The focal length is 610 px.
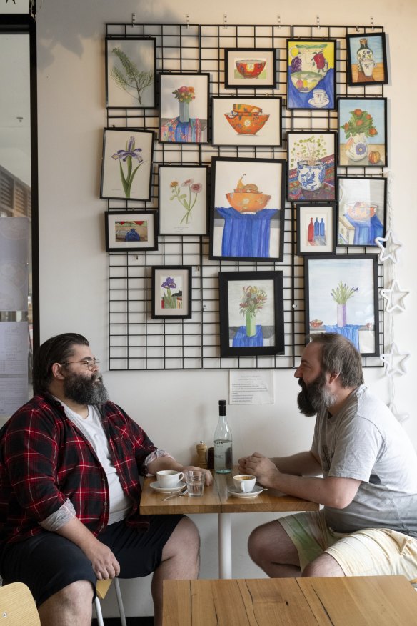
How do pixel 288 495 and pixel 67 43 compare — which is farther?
pixel 67 43

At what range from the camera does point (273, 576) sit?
7.95ft

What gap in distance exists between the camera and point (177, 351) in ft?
9.21

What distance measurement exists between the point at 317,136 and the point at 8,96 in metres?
1.49

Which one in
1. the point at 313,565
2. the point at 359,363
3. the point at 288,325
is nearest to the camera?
the point at 313,565

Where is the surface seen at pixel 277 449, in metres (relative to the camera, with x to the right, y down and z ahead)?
(0.32, 0.63, 2.82)

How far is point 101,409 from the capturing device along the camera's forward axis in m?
2.54

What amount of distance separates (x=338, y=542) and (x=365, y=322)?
1.09 metres

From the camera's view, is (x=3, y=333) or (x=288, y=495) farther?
(x=3, y=333)

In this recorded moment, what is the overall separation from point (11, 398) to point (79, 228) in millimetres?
876

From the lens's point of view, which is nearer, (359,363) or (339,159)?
(359,363)

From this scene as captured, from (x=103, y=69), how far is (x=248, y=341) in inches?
56.3

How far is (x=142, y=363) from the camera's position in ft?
9.17

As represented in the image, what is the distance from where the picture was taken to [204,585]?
1.54 metres

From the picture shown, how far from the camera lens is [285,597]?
4.87 ft

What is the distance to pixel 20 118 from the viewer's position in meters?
2.90

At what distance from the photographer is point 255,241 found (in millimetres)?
2814

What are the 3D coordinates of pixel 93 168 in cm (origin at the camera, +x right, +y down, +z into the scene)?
(-53, -67, 281)

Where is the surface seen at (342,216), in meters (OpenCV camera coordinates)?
(0.63, -0.45, 2.86)

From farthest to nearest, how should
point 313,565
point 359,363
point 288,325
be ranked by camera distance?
point 288,325, point 359,363, point 313,565

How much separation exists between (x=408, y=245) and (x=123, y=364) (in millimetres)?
1458

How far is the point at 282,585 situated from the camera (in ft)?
5.06

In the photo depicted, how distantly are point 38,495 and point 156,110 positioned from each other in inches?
69.8
